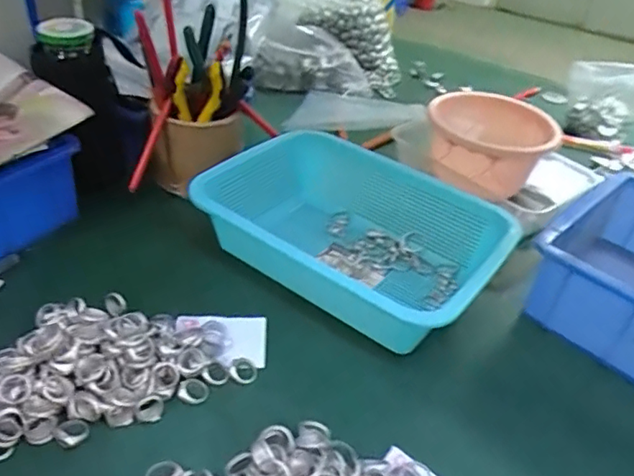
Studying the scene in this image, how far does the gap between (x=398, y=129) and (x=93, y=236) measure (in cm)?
38.4

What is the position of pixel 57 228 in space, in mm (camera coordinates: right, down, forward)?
(-259, -10, 551)

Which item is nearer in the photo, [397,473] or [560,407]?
[397,473]

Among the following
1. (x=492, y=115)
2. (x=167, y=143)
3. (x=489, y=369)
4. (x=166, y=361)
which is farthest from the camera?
(x=492, y=115)

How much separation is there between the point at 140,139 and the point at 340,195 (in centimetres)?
21.8

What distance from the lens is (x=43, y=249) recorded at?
54.3 cm

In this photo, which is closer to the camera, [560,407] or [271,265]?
[560,407]

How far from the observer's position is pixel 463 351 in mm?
464

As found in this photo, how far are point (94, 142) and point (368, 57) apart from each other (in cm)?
51.1

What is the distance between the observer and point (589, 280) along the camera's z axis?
1.463 feet

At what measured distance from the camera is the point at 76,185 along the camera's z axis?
21.94 inches

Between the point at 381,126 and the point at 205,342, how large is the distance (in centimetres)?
44.6

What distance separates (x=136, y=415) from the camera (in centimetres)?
38.9

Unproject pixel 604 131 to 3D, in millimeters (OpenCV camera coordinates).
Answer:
(407, -150, 778)

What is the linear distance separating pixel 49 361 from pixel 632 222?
56.6cm

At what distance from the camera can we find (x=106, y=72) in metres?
0.652

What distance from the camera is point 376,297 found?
1.403 ft

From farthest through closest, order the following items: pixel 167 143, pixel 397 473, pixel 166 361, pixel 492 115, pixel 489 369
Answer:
1. pixel 492 115
2. pixel 167 143
3. pixel 489 369
4. pixel 166 361
5. pixel 397 473

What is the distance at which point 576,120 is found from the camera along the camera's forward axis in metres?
0.804

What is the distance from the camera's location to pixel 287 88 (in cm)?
87.2

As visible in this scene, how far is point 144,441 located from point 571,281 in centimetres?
35.6

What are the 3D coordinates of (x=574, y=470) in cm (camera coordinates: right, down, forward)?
(18.6, 16.8, 39.8)

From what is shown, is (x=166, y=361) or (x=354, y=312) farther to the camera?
(x=354, y=312)
